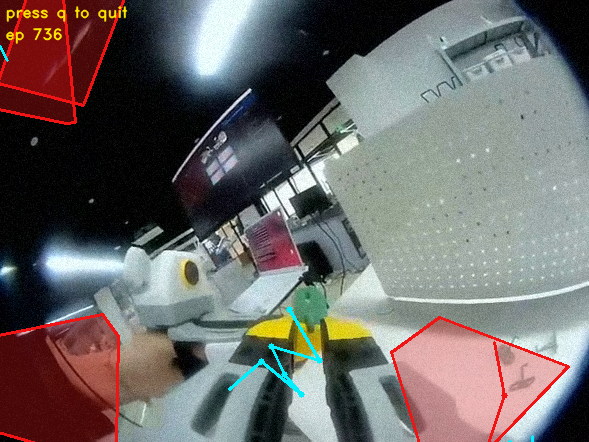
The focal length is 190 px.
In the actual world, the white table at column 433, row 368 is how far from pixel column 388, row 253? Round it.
0.26 meters
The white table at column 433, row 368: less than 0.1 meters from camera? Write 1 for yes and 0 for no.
0
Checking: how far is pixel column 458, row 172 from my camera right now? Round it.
0.21 meters
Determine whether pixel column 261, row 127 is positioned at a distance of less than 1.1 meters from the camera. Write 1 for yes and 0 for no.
1
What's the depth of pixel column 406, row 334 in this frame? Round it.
0.32 meters
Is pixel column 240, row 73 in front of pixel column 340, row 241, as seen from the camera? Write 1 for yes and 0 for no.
1
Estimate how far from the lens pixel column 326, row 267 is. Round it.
2.70 meters
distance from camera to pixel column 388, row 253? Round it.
0.39 meters
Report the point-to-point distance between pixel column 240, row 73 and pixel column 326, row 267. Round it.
2.81 meters
